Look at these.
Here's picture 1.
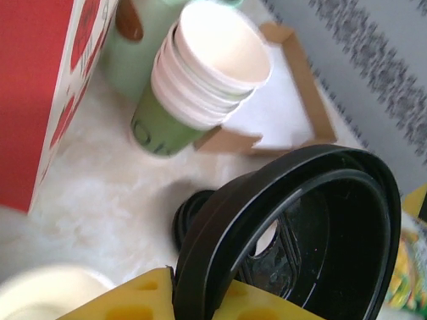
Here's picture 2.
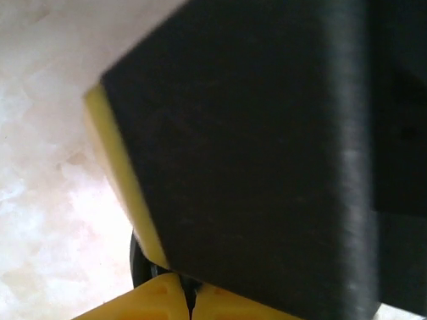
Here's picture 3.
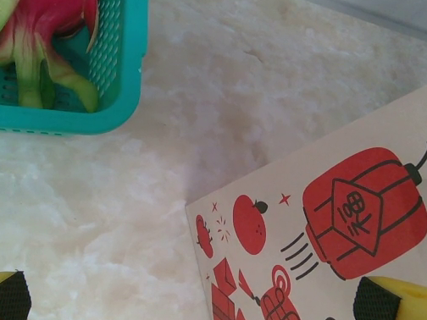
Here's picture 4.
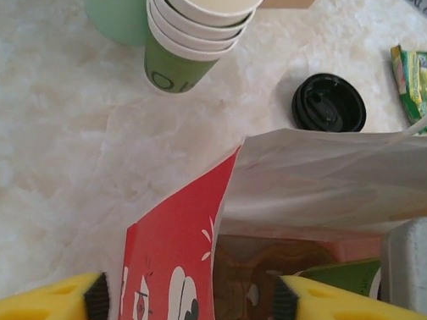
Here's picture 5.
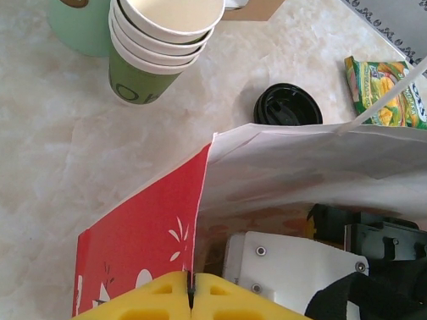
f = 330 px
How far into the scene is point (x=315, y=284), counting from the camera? Point (x=315, y=284) sits about 179 millimeters away.
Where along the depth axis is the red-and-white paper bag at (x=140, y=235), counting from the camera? Depth: 140 millimeters.
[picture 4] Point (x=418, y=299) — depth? About 92 millimeters.
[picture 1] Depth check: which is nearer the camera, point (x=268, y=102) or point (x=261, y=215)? Point (x=261, y=215), I think.
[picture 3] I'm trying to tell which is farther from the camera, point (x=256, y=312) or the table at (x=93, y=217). The table at (x=93, y=217) is the more distant one.
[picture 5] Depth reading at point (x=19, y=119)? That's 331 millimeters.
